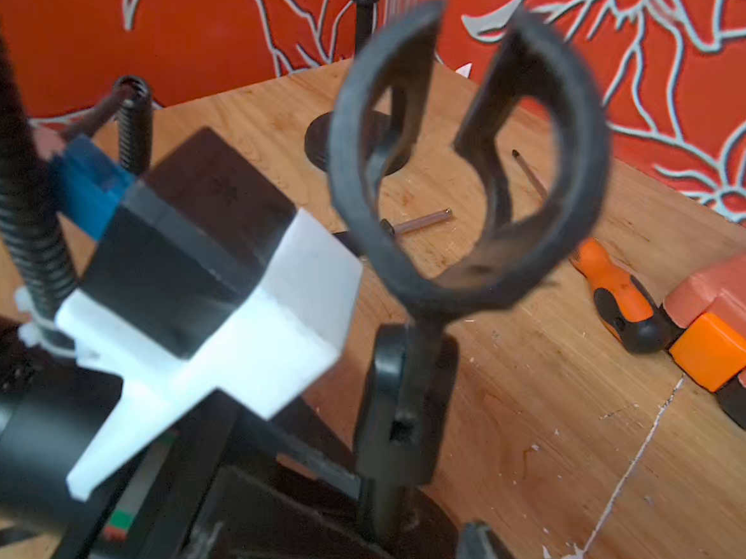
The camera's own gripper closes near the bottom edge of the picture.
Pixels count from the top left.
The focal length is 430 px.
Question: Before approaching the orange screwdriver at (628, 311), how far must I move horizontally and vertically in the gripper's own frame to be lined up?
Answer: It's 7.6 in to the right and 1.9 in down in the gripper's frame.

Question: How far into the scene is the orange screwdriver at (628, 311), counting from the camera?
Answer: Roughly 11.5 in.

